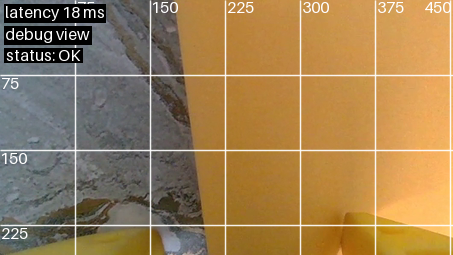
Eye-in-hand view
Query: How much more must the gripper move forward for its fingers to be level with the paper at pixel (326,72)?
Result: 0.010m
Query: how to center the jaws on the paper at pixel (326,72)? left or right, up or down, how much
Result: Right: 0.021m, up: 0.044m
